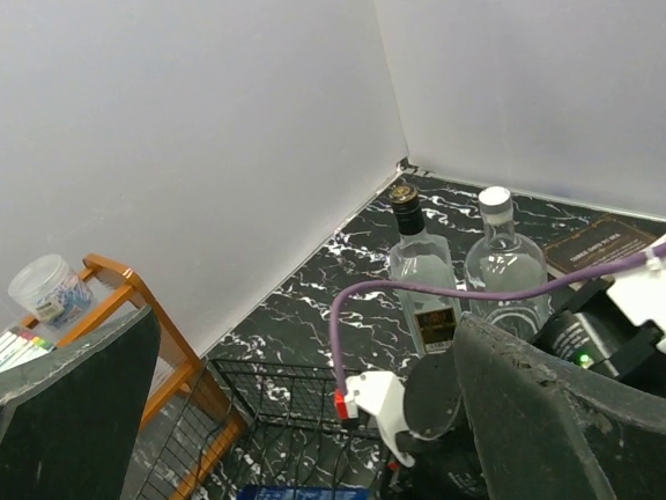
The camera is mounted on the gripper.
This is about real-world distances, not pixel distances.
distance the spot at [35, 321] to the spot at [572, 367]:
53.8 centimetres
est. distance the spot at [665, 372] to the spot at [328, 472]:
42.0 centimetres
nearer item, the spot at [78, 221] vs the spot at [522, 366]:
the spot at [522, 366]
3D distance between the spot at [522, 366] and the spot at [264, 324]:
76.5 centimetres
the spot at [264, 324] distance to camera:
84.5 centimetres
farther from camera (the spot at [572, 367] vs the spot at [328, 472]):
the spot at [328, 472]
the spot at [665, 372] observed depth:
28.7 centimetres
